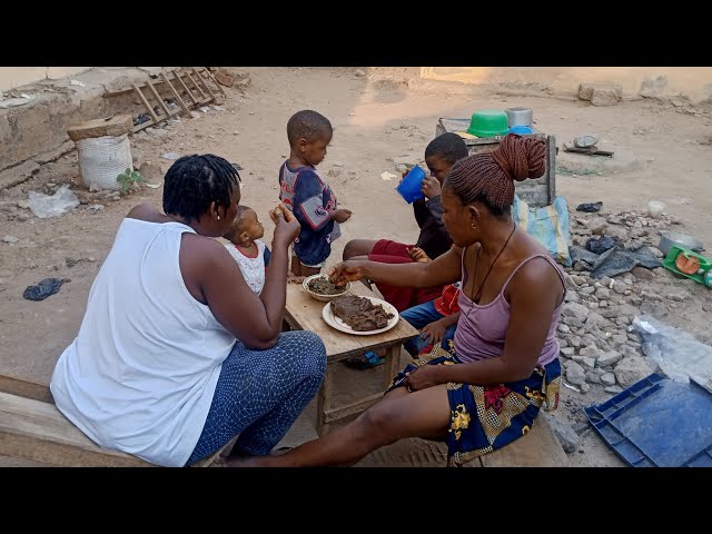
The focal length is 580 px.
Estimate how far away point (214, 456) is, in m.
2.284
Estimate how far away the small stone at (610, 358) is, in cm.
374.2
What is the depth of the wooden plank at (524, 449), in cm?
234.6
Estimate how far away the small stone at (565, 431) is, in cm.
309.8
